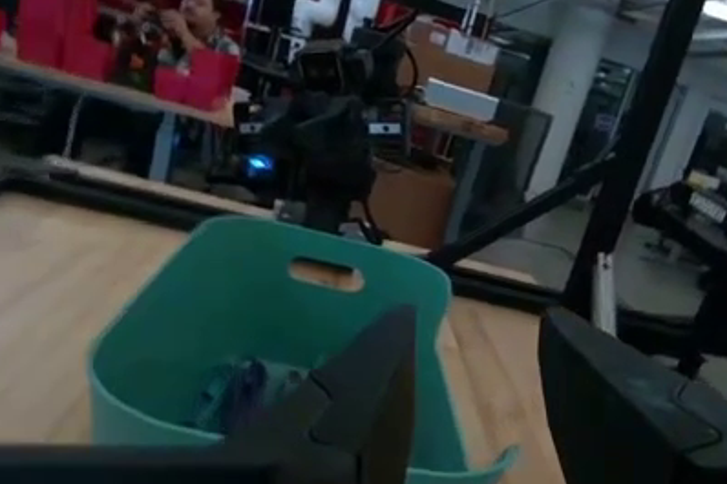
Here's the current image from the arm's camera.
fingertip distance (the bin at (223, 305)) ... 366 mm
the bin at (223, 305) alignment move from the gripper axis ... left by 166 mm, then down by 142 mm
